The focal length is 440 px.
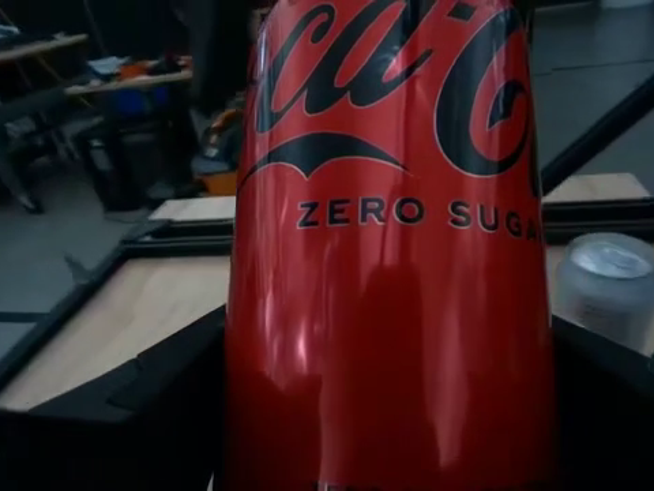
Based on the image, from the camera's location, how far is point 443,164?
74mm

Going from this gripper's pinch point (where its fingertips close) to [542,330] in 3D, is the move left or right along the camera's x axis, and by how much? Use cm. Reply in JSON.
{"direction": "right", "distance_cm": 2.5}

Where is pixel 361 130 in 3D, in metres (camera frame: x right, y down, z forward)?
(0.006, -0.020, 0.076)

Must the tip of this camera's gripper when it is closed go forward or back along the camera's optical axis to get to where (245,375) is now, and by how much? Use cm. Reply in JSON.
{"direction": "back", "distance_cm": 3.3}

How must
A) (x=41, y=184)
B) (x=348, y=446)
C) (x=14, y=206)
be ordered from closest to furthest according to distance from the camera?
(x=348, y=446) → (x=14, y=206) → (x=41, y=184)

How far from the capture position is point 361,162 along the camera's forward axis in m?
0.07

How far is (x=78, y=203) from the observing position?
3.07 metres

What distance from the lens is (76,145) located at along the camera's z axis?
2690 mm

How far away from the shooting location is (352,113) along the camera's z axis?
0.253ft

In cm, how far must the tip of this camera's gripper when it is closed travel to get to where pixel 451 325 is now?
4.2

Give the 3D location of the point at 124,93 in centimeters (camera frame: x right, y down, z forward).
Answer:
(-128.5, -96.5, 282.4)

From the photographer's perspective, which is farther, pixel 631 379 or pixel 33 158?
pixel 33 158

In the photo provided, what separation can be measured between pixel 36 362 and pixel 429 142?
0.54m

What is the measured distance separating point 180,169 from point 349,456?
2877 mm

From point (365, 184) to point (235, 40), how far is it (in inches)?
5.87

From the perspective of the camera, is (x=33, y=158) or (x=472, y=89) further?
(x=33, y=158)

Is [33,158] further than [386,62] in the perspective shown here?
Yes

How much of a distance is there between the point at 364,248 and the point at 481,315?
2.1 cm

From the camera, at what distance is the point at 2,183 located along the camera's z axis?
3281 millimetres

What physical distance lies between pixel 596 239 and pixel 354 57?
0.976 ft

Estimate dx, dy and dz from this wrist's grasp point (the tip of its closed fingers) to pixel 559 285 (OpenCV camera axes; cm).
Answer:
(15.5, 0.9, 20.3)

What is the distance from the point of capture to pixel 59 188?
11.140 feet

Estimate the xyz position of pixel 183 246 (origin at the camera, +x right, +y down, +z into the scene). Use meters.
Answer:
(-0.201, 0.001, 0.622)

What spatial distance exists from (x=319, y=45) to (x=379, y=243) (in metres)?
0.04

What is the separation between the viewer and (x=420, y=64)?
0.08 m

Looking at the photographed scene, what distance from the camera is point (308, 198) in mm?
76

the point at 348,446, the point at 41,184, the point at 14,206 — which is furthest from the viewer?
the point at 41,184
